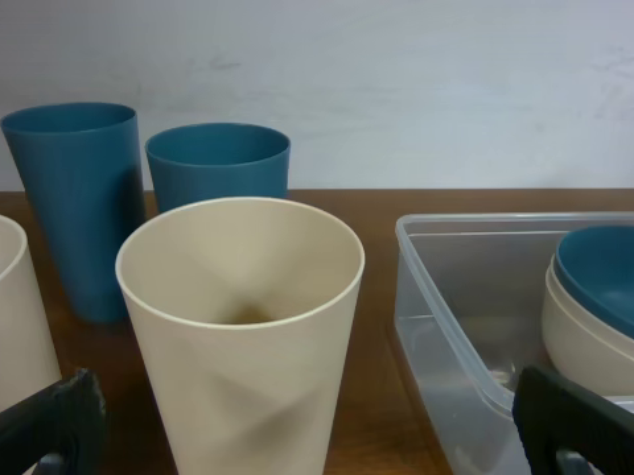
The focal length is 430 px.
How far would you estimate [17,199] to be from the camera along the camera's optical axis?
0.574m

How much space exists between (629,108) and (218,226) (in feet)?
2.371

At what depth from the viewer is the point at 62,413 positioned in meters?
0.079

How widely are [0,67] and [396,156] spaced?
534mm

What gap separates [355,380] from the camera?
1.077 feet

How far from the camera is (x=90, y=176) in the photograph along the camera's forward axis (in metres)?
0.296

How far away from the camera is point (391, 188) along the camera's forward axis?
66.9 cm

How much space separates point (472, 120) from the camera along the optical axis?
2.074 feet

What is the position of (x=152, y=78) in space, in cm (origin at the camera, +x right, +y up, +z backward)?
(-21.3, 20.6, -55.3)

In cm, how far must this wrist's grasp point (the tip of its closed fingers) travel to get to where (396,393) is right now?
24.6

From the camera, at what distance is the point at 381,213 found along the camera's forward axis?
587 millimetres

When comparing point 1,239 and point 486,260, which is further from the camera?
point 486,260

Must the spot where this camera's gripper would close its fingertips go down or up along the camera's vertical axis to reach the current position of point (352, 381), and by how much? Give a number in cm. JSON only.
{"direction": "down", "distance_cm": 7.6}

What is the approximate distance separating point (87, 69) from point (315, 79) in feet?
0.953

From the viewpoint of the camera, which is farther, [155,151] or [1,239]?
[155,151]

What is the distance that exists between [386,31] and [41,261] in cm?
49.5

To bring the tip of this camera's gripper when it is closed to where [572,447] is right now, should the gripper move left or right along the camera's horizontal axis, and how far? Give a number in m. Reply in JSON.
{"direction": "right", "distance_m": 0.048}

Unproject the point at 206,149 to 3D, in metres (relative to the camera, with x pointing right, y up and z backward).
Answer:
(-0.081, 0.064, -0.313)

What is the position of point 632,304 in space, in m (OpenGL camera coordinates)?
(0.268, -0.057, -0.362)

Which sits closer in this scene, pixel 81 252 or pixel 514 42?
pixel 81 252

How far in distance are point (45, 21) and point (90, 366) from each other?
42.9cm

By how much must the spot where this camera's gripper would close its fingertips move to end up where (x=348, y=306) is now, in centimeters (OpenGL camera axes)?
(1.2, 0.9, -5.9)

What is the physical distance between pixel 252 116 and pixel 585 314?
1.521ft

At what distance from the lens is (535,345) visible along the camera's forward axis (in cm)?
36.5

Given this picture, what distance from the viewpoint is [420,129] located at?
0.629 m

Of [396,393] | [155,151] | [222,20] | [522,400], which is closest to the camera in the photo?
[522,400]

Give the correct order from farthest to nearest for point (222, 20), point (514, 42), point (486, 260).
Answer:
point (514, 42), point (222, 20), point (486, 260)
